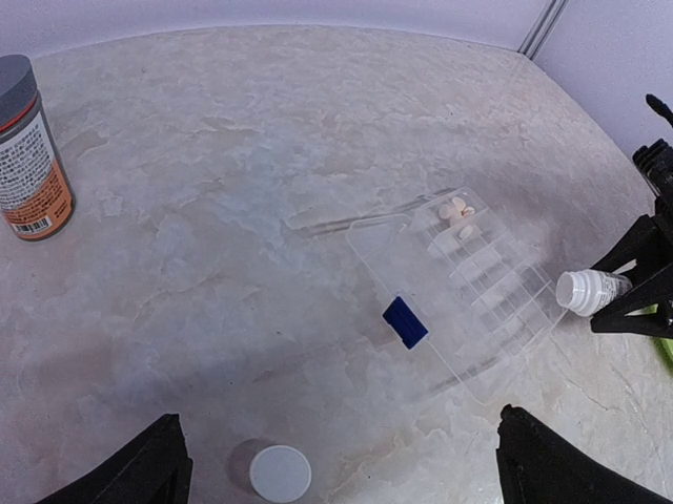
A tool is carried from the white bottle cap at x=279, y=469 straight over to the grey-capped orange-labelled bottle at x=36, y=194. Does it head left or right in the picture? left
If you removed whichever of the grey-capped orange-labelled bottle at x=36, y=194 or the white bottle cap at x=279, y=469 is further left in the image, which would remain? the white bottle cap
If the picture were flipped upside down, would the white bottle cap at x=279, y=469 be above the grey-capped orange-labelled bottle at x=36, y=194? yes
